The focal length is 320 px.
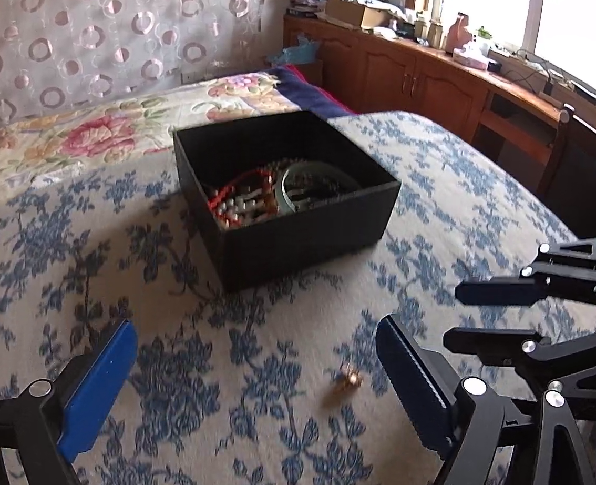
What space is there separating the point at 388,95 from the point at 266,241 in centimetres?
158.2

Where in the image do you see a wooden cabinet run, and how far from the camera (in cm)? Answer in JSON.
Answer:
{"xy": [416, 80], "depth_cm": 131.3}

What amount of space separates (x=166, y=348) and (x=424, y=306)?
0.555 ft

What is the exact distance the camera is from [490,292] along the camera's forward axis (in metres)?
0.17

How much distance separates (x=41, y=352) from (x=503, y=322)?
1.047ft

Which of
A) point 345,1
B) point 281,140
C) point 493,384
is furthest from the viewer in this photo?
point 345,1

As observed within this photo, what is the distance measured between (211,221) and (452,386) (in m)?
0.15

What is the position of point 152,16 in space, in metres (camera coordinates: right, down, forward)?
(-0.817, -1.342, 1.419)

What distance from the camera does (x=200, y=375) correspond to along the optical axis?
0.526 ft

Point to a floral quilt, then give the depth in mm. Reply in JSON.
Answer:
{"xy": [90, 132], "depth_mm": 903}

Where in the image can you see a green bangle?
(311,185)

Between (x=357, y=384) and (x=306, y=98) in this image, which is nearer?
(x=357, y=384)

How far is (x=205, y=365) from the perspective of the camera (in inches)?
6.50

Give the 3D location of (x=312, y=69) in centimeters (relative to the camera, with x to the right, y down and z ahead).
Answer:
(11.1, -102.5, 174.0)

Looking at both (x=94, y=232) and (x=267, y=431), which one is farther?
(x=94, y=232)

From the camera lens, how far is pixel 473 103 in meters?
1.12

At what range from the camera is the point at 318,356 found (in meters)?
0.18

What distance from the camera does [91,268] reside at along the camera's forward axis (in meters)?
0.20

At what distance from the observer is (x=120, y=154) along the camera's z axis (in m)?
0.82

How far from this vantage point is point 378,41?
1.39 m

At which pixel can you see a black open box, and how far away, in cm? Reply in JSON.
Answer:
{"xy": [300, 222], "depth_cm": 18.4}

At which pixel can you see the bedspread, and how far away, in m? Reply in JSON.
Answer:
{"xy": [164, 401], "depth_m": 0.146}
